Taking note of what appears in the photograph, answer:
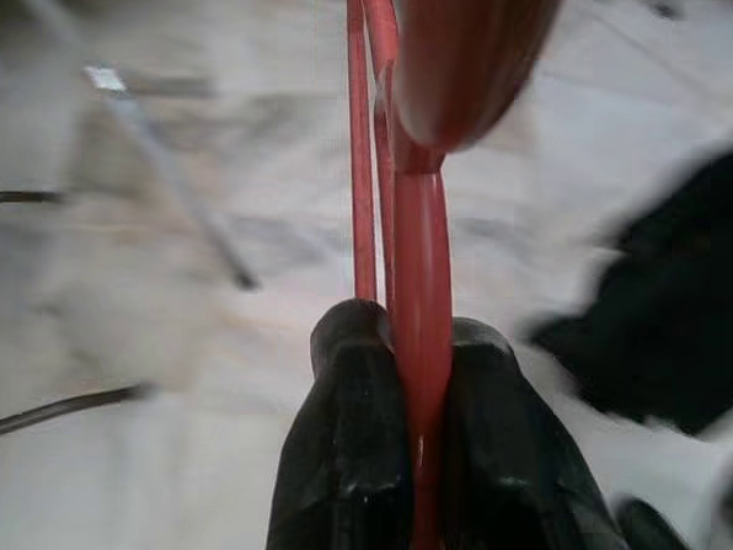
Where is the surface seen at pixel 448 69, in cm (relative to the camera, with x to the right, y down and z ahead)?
(0.9, -2.4, 5.7)

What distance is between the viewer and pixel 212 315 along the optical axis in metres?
0.844

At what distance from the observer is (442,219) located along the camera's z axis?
2.86 inches

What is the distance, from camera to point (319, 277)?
0.865m

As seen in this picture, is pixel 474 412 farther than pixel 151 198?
No

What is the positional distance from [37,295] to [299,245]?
47.1 cm

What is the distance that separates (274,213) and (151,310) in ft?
0.904

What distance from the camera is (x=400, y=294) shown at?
0.235ft

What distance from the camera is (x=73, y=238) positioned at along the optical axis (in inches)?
35.87

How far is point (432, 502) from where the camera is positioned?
69 mm

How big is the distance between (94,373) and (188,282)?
212 millimetres

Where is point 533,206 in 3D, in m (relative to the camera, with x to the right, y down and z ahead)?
(0.305, -0.126, 0.910)

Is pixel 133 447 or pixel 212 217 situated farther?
pixel 212 217

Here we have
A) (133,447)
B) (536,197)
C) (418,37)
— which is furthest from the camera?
(536,197)

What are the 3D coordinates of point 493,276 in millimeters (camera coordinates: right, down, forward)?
(218, 3, 853)

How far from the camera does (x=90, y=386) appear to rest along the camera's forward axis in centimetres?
80.3

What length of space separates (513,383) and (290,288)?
2.646 feet

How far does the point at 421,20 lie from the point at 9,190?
1.164 metres

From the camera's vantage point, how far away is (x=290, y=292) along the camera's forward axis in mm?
855

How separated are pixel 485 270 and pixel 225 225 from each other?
475 millimetres

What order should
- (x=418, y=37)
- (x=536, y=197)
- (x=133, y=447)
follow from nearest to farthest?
(x=418, y=37)
(x=133, y=447)
(x=536, y=197)

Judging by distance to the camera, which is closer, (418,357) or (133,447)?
(418,357)

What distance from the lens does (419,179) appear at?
0.071 meters
